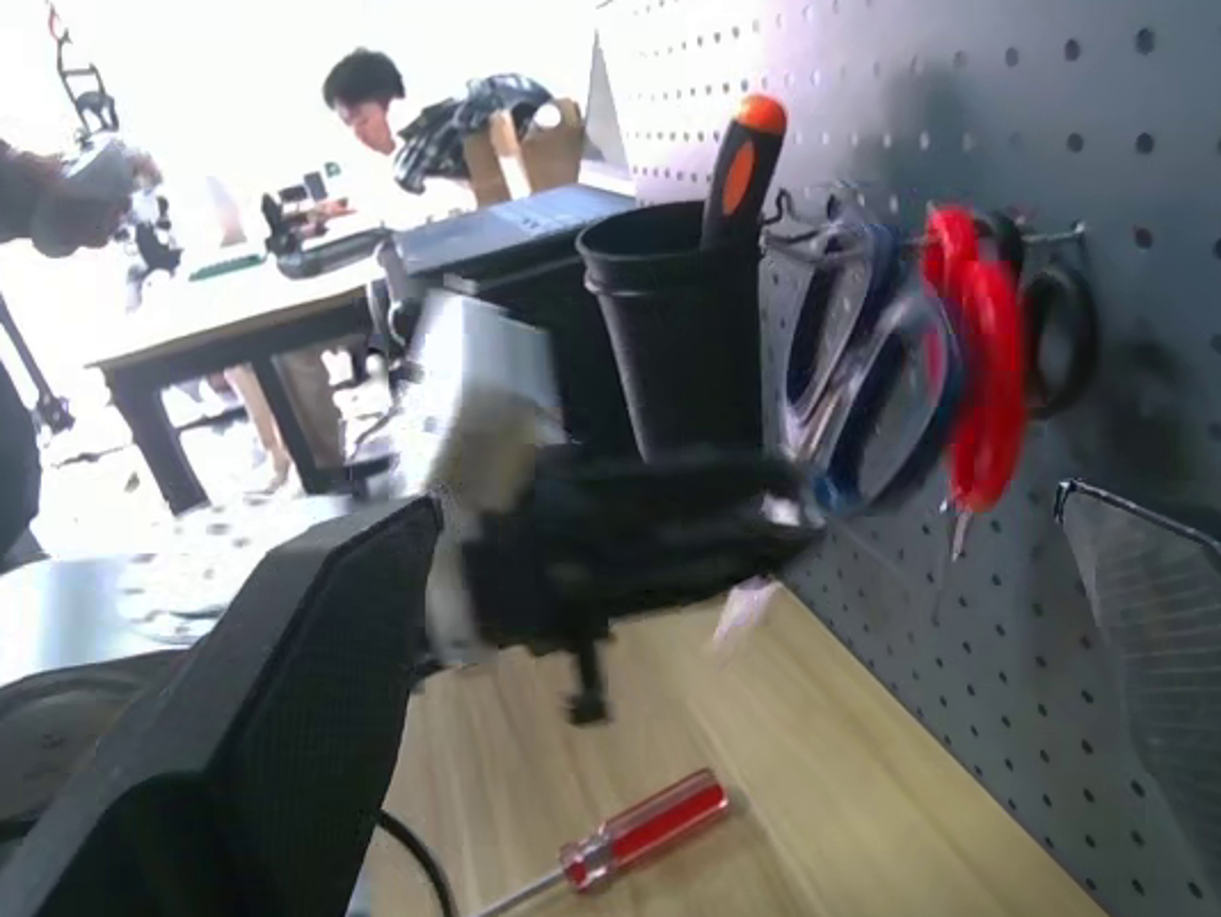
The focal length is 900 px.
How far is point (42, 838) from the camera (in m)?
0.056
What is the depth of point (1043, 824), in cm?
36.6
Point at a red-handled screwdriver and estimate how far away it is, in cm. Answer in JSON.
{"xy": [751, 147], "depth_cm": 36.1}
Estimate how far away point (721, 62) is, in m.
0.470
